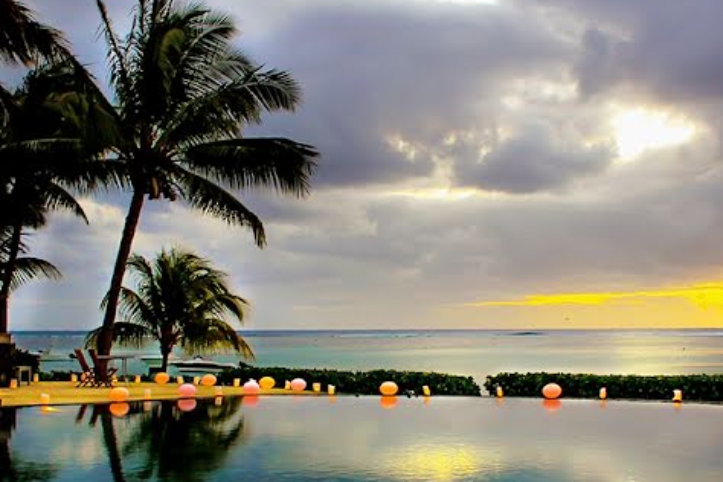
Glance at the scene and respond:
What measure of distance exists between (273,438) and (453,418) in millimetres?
4046

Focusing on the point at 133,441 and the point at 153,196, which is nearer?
the point at 133,441

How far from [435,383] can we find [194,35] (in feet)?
33.5

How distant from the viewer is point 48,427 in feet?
47.1

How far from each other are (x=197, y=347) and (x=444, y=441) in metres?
14.4

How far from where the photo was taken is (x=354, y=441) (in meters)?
12.8

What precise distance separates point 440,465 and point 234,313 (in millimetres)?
16478

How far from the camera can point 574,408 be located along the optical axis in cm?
1763

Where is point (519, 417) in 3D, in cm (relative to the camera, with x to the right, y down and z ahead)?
(294, 329, 1604)

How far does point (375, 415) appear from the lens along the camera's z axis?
1651 cm

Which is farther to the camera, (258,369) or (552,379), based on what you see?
(258,369)

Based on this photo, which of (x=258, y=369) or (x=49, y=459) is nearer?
(x=49, y=459)

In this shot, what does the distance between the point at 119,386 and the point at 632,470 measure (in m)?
14.6

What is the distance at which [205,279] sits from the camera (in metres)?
25.9

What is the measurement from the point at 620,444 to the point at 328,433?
4.49 m

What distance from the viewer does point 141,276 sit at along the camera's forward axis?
25.8 metres

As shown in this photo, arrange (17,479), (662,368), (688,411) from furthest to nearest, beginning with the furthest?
(662,368)
(688,411)
(17,479)

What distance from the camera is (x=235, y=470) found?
406 inches

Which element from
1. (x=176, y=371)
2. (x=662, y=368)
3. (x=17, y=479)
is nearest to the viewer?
(x=17, y=479)

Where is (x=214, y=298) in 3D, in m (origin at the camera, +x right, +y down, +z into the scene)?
(-4.26, 1.70, 25.87)

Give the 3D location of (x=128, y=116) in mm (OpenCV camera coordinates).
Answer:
(-5464, -2886, 21528)

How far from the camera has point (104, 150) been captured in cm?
2132

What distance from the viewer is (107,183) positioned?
22179 mm
